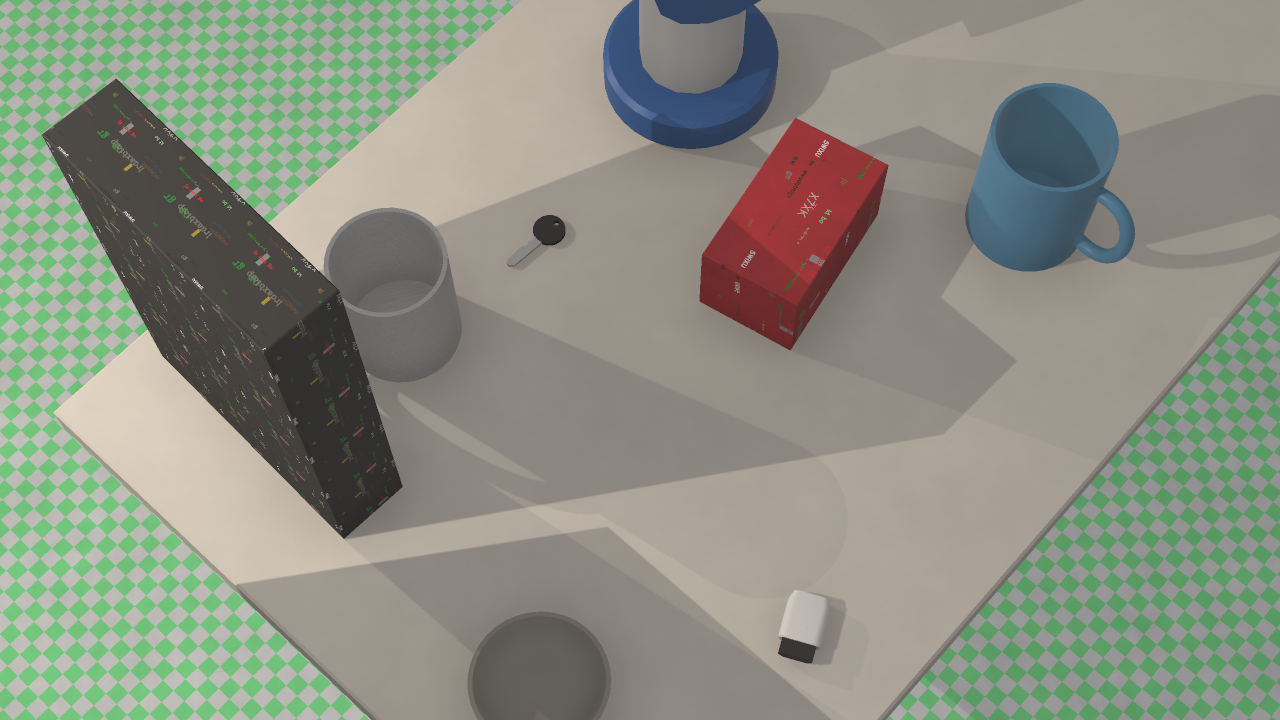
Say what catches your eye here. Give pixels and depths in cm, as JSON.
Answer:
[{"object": "mug", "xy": [392, 279], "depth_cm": 128.0}, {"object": "bowl", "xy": [539, 671], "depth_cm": 116.5}]

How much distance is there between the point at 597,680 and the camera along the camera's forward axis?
1.154 meters

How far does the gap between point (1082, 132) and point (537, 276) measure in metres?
0.379

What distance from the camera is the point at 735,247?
121.9 cm

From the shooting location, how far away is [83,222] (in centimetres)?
215.9

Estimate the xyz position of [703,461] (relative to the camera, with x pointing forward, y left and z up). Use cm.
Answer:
(122.9, -4.2, -6.6)

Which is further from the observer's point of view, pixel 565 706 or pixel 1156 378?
pixel 1156 378

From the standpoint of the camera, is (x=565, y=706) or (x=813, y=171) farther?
(x=813, y=171)

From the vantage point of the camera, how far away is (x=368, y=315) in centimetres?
116.7

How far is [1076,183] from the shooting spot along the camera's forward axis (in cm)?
129.5

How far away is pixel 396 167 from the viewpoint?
1.326 m

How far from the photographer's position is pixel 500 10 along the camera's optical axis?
89.90 inches

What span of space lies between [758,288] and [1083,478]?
0.246 m

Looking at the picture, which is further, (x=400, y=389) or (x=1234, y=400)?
(x=1234, y=400)

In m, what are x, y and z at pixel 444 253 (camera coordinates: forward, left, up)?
(1.185, 0.123, 0.067)

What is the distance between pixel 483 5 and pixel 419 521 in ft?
3.945

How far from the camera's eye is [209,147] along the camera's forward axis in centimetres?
220.2

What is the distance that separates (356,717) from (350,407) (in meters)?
0.906
